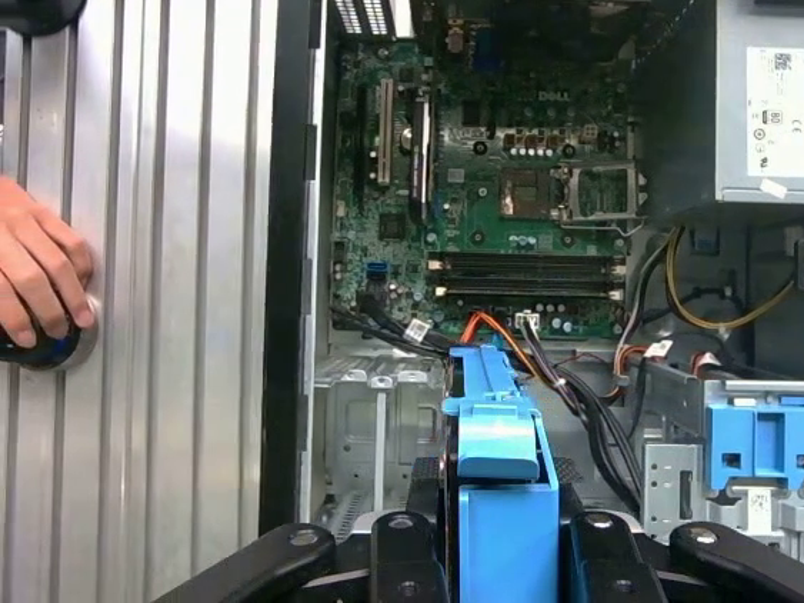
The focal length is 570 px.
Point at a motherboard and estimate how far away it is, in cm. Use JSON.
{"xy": [487, 195], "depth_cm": 47.2}
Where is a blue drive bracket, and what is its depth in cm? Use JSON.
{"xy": [794, 442], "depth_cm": 31.5}
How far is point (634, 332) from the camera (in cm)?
47.3
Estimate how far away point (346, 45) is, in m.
0.474
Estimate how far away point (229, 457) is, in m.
0.481
